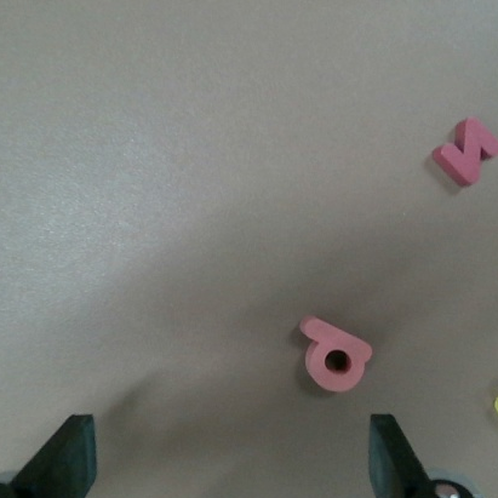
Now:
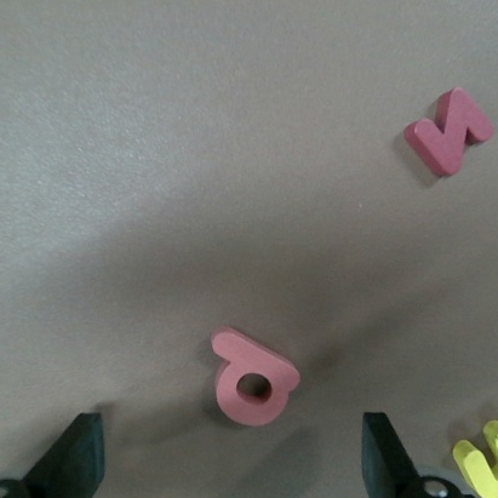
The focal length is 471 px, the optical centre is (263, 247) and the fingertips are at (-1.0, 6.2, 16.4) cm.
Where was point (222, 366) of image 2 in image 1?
[311, 345]
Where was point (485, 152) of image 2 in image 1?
[496, 164]
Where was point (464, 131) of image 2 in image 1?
[479, 150]
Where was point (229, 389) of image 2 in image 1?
[319, 363]
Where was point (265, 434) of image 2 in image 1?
[349, 397]
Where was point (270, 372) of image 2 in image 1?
[349, 348]
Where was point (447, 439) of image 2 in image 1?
[489, 394]
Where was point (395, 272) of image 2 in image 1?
[436, 263]
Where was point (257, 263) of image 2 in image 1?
[330, 264]
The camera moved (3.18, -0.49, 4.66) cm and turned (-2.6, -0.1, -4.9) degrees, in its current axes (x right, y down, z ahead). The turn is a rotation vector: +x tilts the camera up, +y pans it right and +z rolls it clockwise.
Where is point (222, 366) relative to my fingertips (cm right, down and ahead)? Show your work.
In image 1: (311, 345)
Lens distortion: small
Corrected for the turn = (311, 345) rotated by (2.6, 0.1, 4.9) degrees = (304, 327)
Parallax in x = 304 - 222 = 82 px
Pixels from centre = 304 - 263 = 41 px
Depth = (focal length * move right - pixels from centre * move ahead) / parallax = (471 * 3.18 - 41 * 4.66) / 82 = (1497.78 - 191.06) / 82 = 1306.72 / 82 = 15.9 cm
Right of the camera = (x - centre x) * depth / focal length = (222 - 263) * 15.9 / 471 = -1.4 cm
Down from the camera = (y - centre y) * depth / focal length = (366 - 247) * 15.9 / 471 = 4.0 cm
From the fingertips = (right, down, depth) - fingertips = (-1.4, 4.0, 15.9) - (-1.0, 6.2, 16.4) = (-0.4, -2.2, -0.5) cm
Between the fingers? no
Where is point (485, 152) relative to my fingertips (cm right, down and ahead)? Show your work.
In image 1: (496, 164)
Lens distortion: small
Corrected for the turn = (496, 164) rotated by (2.6, 0.1, 4.9) degrees = (506, 162)
Parallax in x = 506 - 485 = 21 px
Pixels from centre = 506 - 263 = 243 px
Depth = (focal length * move right - pixels from centre * move ahead) / parallax = (471 * 3.18 - 243 * 4.66) / 21 = (1497.78 - 1132.38) / 21 = 365.4 / 21 = 17.4 cm
Right of the camera = (x - centre x) * depth / focal length = (485 - 263) * 17.4 / 471 = 8.2 cm
Down from the camera = (y - centre y) * depth / focal length = (152 - 247) * 17.4 / 471 = -3.5 cm
From the fingertips = (right, down, depth) - fingertips = (8.2, -3.5, 17.4) - (-1.0, 6.2, 16.4) = (9.2, -9.7, 1.0) cm
Between the fingers? no
